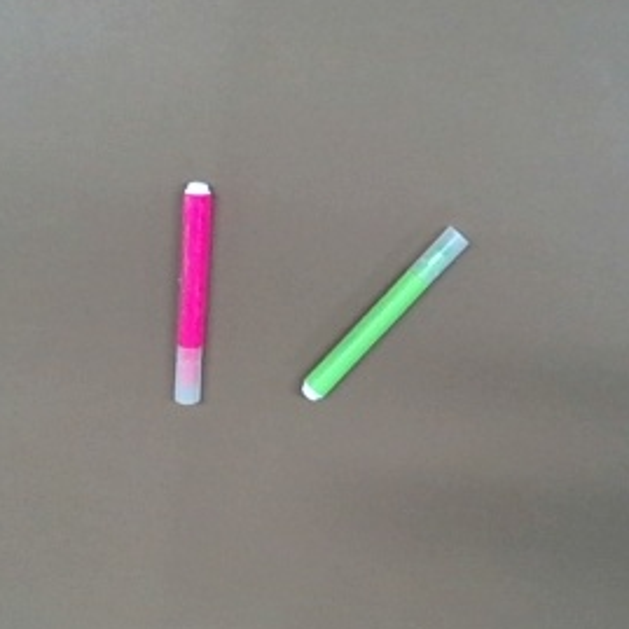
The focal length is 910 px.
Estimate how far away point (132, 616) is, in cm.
60.0
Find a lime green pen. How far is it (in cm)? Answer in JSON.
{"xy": [394, 302], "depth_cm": 53.3}
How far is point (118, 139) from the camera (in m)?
0.526
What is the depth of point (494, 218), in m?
0.531
